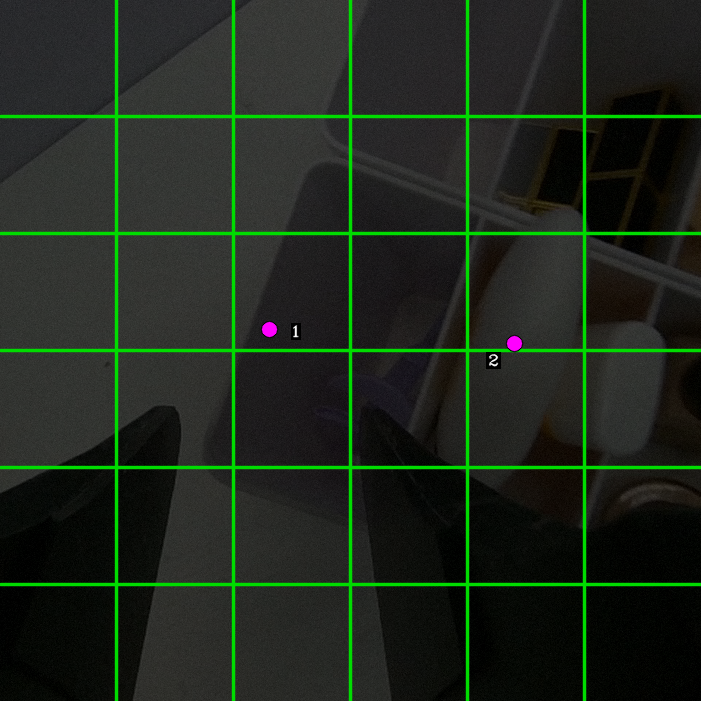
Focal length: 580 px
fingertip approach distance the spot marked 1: 28 millimetres
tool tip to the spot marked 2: 64 millimetres
